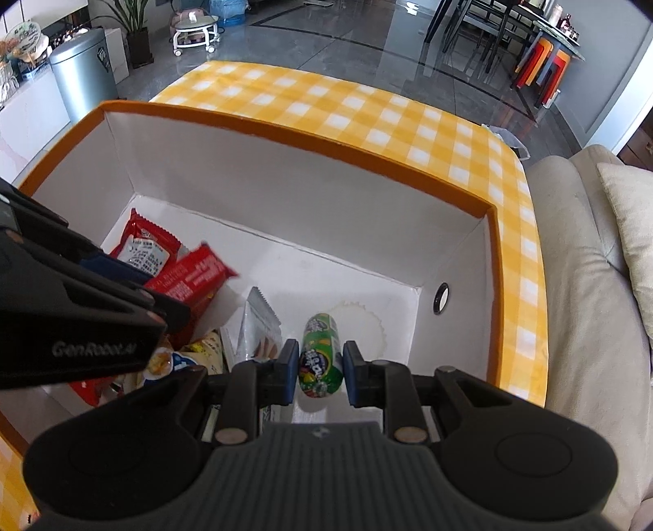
Operator: What's the depth to the spot at [446, 237]? Use m. Digits only.
Robot: 0.185
Operator: What's the camera depth reading for the red bar at [192, 282]? Use m. Digits only.
Robot: 0.155
